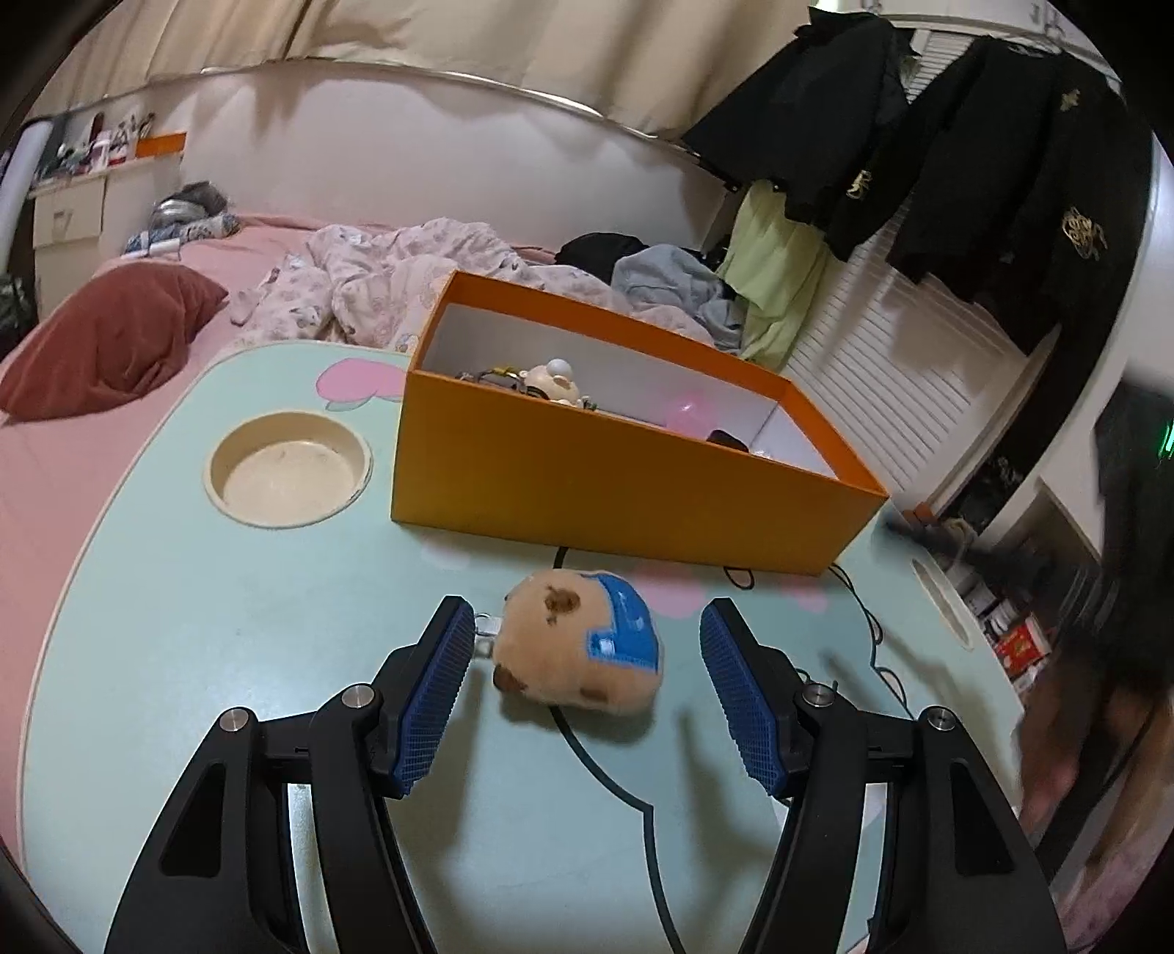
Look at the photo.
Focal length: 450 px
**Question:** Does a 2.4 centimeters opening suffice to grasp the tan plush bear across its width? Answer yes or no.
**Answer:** No.

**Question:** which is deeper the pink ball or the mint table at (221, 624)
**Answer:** That would be the pink ball.

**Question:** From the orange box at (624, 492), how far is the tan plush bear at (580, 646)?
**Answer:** About 6.5 centimeters apart.

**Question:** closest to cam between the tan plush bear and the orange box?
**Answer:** Should be the tan plush bear.

